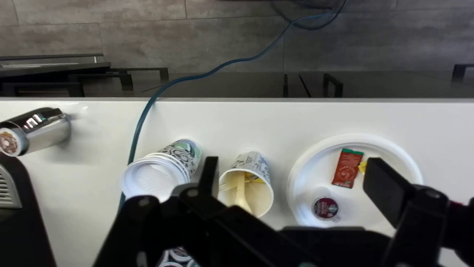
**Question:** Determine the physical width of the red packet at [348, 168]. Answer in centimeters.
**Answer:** ~3.5 centimeters

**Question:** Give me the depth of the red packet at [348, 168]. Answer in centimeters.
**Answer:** ~47.2 centimeters

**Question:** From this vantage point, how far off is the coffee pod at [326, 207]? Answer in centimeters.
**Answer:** ~45.5 centimeters

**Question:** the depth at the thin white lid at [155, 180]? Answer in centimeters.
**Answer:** ~40.1 centimeters

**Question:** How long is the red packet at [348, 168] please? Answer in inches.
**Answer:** ~2.6 inches

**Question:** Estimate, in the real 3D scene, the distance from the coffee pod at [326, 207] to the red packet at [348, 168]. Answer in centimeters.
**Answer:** ~7.8 centimeters

